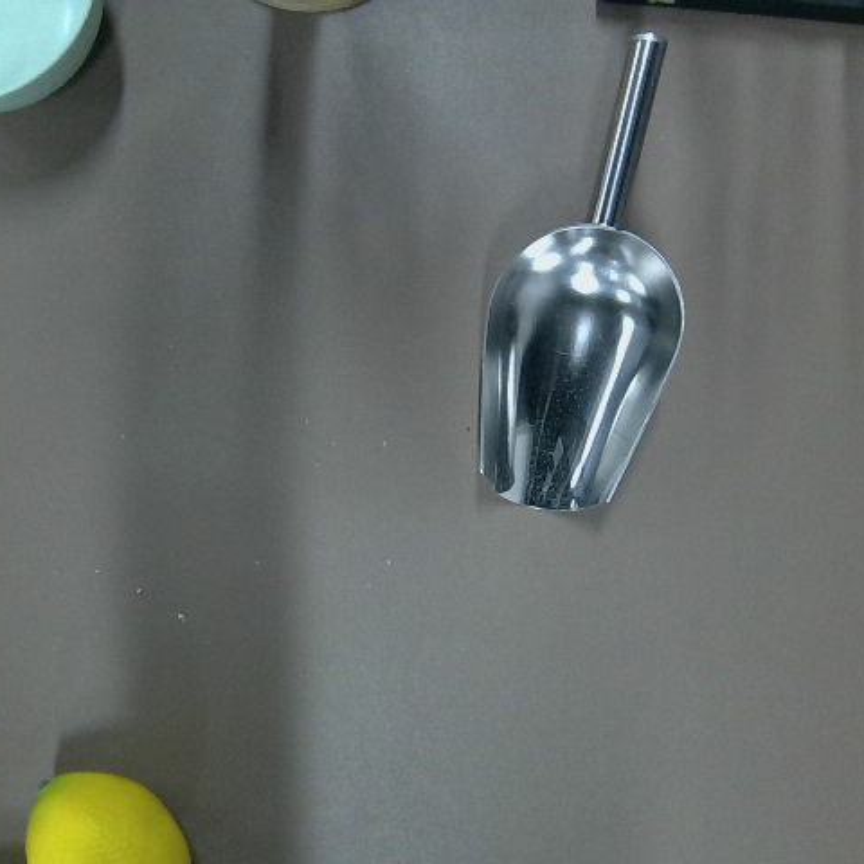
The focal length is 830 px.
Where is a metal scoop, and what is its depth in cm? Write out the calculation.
Pixel: (585, 310)
Edges: (530, 247), (682, 306)
Span in pixels = √((682 - 530)² + (306 - 247)²) = 163 px
Physical span ≈ 8.2 cm
Depth = focal length × physical span / span in pixels = 830 × 8.2 / 163 = 41.8 cm
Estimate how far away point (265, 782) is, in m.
0.446
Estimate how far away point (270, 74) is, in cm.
45.5
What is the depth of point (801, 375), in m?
0.458
